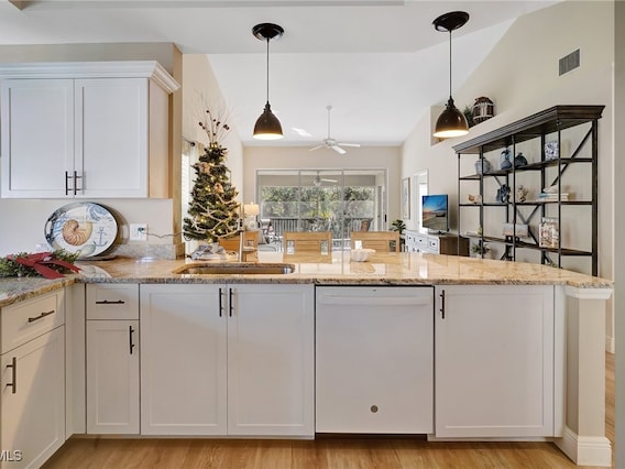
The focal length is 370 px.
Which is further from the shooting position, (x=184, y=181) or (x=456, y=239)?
(x=456, y=239)

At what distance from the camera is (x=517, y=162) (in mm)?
4265

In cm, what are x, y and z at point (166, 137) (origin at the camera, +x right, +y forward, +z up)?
(-110, 278, 74)

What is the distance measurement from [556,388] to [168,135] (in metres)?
2.94

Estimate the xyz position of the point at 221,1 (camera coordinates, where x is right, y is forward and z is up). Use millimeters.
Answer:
(-563, 2294, 1439)

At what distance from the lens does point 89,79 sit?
2.38 m

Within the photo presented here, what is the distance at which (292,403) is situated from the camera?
2005mm

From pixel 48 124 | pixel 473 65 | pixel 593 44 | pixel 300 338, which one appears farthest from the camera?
pixel 473 65

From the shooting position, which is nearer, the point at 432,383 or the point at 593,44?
the point at 432,383

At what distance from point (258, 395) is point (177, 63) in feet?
8.15

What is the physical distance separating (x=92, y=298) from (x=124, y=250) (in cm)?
85

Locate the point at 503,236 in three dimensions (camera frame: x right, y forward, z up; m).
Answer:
(2.47, 4.95, -0.02)

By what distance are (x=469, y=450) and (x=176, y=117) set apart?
2.94 m

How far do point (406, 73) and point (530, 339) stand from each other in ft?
15.3

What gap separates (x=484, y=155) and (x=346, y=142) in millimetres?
4015

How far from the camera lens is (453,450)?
6.69 feet

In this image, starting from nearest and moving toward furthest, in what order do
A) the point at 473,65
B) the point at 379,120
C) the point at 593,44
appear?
the point at 593,44
the point at 473,65
the point at 379,120

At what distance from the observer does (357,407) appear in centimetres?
202

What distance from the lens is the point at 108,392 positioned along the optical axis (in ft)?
6.45

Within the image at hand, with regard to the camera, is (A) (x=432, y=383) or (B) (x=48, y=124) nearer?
(A) (x=432, y=383)

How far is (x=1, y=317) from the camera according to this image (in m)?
1.45

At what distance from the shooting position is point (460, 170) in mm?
6109

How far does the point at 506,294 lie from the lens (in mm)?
2001
